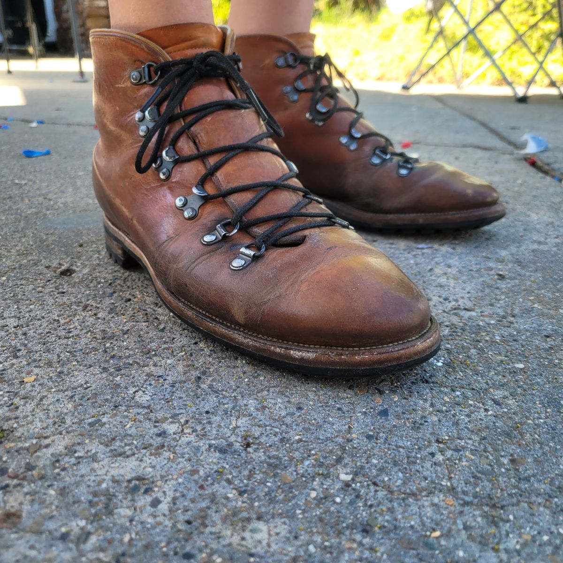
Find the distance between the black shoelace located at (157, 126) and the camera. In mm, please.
~519 mm
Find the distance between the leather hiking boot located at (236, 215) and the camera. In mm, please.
~498 mm
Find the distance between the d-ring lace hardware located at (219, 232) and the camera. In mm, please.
~500 mm
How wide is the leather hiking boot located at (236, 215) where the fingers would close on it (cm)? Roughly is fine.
~11 cm
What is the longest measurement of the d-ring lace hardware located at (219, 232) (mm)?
~25 mm
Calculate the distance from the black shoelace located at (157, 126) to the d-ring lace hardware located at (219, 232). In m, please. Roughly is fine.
~0.08 m
